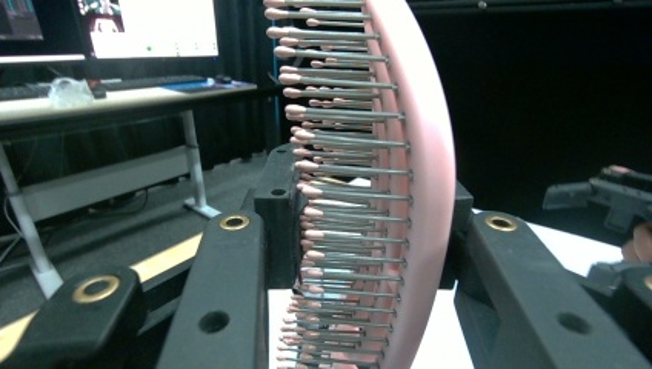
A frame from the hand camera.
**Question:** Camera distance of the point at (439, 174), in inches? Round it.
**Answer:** Approximately 3 inches.

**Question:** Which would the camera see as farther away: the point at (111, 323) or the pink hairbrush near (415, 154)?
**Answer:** The pink hairbrush near (415, 154).

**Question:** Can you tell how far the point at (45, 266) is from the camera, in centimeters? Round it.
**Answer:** Approximately 139 centimeters.

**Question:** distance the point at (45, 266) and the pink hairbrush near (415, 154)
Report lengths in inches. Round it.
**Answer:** Approximately 72 inches.

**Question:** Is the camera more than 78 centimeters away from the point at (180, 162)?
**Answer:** Yes.

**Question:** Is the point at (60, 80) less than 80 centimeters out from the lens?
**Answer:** No.

